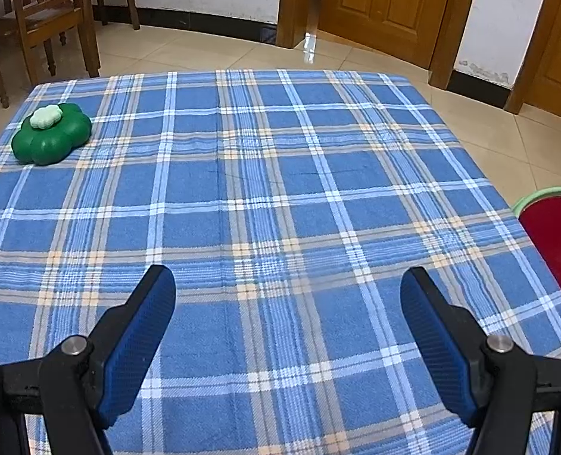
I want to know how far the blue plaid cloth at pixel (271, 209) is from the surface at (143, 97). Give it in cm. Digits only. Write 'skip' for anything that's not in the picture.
24.1
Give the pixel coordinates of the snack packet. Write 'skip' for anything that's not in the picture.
skip
